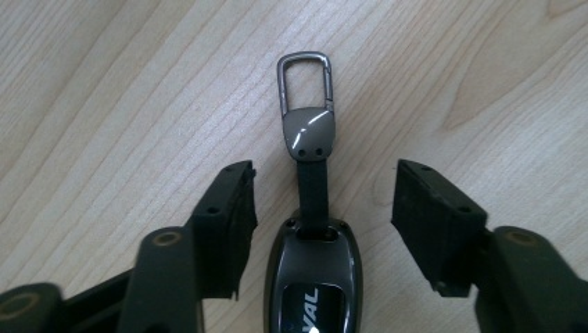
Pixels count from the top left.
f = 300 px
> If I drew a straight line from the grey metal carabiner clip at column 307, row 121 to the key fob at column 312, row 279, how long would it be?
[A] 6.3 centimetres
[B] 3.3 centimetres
A
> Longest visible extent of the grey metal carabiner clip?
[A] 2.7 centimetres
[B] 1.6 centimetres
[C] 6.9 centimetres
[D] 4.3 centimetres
D
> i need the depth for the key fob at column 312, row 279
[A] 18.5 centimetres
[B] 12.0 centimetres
B
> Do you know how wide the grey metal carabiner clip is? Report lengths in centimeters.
2.0 centimetres.
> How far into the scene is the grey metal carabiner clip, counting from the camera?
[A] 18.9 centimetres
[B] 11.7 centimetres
B
